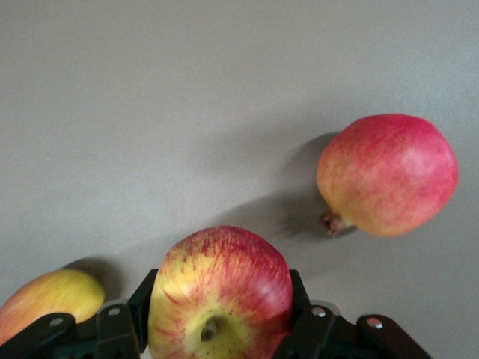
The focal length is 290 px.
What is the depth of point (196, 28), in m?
0.220
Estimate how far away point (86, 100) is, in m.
0.223
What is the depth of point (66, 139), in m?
0.224
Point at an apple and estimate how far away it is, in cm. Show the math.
Pixel: (221, 303)
Edges: (152, 292), (292, 292)
Size in the image = 292 - 152 = 140 px
Physical size ≈ 5.9 cm
Distance = focal length × physical size / size in the image = 290 × 5.9 / 140 = 12.2 cm
